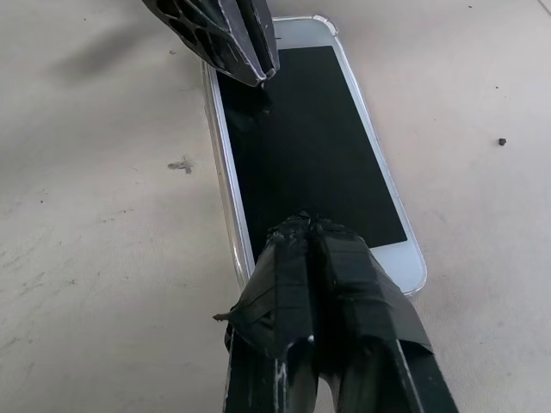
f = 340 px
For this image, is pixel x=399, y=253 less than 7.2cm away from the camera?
no
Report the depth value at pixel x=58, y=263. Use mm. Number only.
97
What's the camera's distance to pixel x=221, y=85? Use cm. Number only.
11.5
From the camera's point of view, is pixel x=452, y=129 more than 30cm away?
no
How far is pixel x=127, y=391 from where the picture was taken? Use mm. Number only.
87
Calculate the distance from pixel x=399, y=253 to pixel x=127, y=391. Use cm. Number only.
8.4
